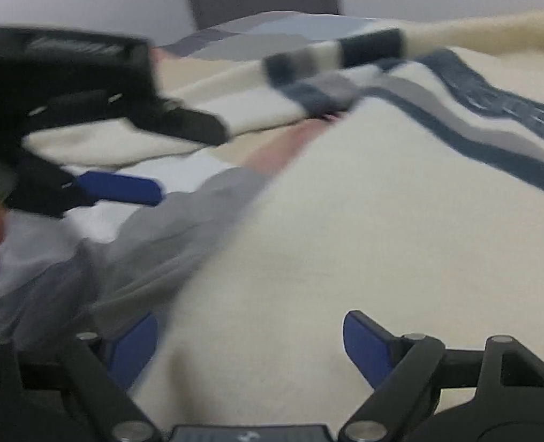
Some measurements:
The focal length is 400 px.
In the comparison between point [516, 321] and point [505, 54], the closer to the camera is point [516, 321].
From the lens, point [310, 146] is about 12.3in away.
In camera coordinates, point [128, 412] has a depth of 2.4in.
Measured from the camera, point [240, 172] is 14.0in away.
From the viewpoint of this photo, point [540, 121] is 13.1in away.
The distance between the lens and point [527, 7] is 35.4in.
